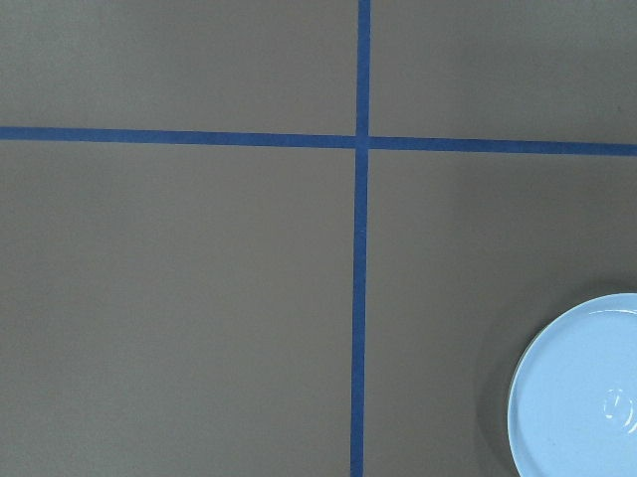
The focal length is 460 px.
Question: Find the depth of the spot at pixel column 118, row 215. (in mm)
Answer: approximately 352 mm

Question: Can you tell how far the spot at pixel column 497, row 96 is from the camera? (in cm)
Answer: approximately 36.4 cm

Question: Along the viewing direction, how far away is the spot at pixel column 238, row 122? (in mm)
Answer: approximately 356 mm

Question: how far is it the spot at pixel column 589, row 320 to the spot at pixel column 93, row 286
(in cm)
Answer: approximately 38.3 cm

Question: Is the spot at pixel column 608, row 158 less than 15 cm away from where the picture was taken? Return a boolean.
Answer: false

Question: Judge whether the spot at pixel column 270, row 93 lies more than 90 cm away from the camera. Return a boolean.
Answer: false

